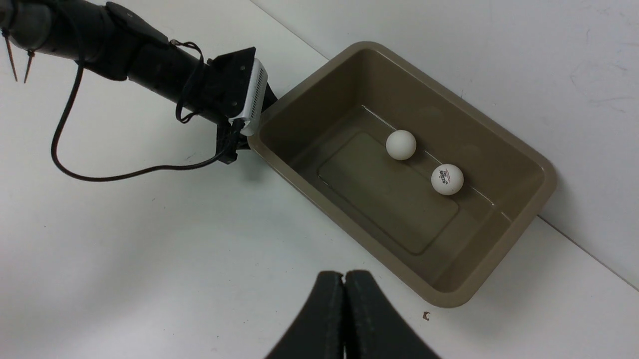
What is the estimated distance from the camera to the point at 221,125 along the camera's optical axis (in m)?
0.532

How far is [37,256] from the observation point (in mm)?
525

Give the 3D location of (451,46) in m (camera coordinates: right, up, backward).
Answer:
(0.142, 0.166, -0.531)

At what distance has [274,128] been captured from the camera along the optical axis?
1.809 feet

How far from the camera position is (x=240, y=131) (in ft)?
1.693

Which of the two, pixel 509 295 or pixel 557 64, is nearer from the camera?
pixel 557 64

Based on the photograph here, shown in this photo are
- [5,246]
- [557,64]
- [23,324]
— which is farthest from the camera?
[5,246]

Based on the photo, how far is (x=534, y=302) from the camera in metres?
0.545

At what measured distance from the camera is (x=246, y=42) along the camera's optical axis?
726 millimetres

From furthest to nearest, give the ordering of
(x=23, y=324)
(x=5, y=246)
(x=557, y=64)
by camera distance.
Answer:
1. (x=5, y=246)
2. (x=23, y=324)
3. (x=557, y=64)

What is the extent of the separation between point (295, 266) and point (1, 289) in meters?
0.327

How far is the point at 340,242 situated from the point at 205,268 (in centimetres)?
16.4

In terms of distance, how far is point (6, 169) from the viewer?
22.71 inches

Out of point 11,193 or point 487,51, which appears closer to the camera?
point 487,51

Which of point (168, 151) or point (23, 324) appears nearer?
point (23, 324)

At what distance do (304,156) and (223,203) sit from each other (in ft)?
0.412

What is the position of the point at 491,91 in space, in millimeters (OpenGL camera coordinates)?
(191, 113, -534)

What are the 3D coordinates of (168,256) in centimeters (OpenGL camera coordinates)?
(-19.0, -8.2, -53.7)

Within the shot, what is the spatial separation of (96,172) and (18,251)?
0.412 feet

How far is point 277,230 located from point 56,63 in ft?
1.397

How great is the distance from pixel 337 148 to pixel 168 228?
0.800ft

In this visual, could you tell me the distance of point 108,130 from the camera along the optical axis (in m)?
0.619

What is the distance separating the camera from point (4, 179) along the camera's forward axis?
0.570 metres
